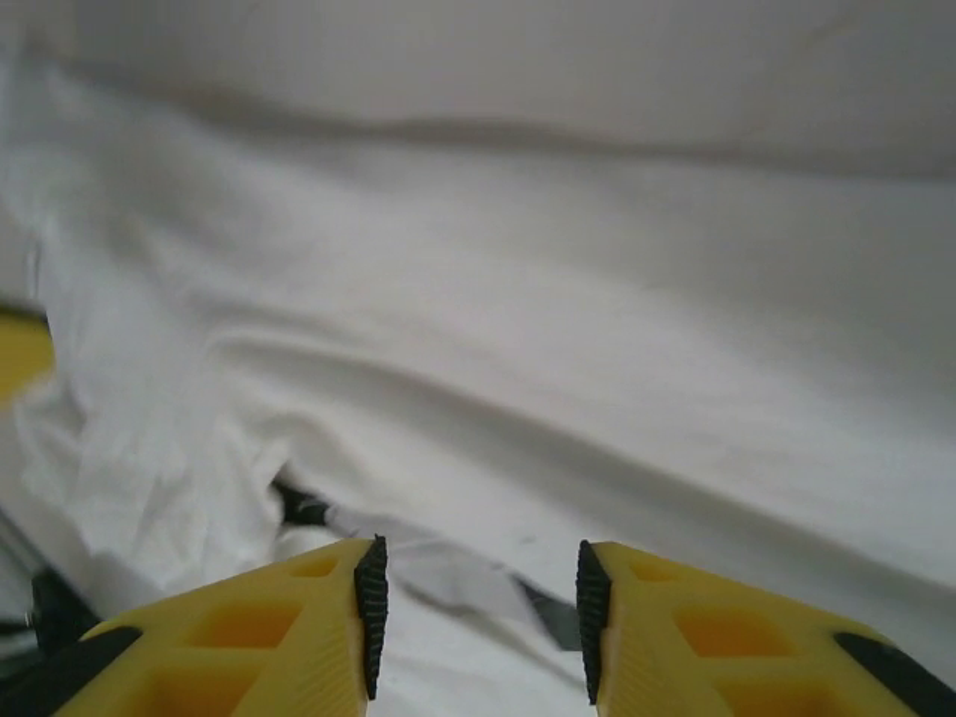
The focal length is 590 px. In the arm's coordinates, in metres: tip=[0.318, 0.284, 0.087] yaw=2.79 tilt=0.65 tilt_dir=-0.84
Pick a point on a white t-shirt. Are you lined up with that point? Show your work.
White t-shirt: pixel (628, 299)
Going straight down, the gripper lands at: (638, 448)
Error right in the picture: about -0.005 m
Error up in the picture: about 0.039 m
Picture right, in the arm's axes = (cos(yaw), sin(yaw)) = (cos(2.79), sin(2.79)) = (-0.939, 0.344)
Picture up, in the arm's axes = (-sin(yaw), cos(yaw)) = (-0.344, -0.939)
Move = error right * picture right + error up * picture up = -0.005 * (-0.939, 0.344) + 0.039 * (-0.344, -0.939) = (-0.009, -0.038) m
New position = tip + move = (0.318, 0.284) + (-0.009, -0.038) = (0.309, 0.246) m
Distance to move = sqrt((-0.009)^2 + (-0.038)^2) = 0.039 m
Lined up (within 0.02 m)? 0.039 >= 0.02, so no
